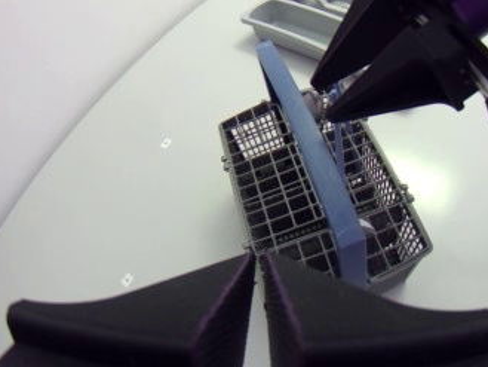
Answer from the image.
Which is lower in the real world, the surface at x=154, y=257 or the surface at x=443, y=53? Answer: The surface at x=154, y=257.
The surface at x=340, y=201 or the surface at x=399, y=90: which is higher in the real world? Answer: The surface at x=399, y=90.
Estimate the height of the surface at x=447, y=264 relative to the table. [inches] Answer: About 0.0 in.
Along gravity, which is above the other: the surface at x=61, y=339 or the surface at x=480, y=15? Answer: The surface at x=61, y=339.
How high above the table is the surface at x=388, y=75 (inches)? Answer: About 10.5 in.
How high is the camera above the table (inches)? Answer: About 15.4 in.
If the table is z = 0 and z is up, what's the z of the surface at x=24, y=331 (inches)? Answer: About 14.1 in.
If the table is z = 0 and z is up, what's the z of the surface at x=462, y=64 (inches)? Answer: About 11.1 in.
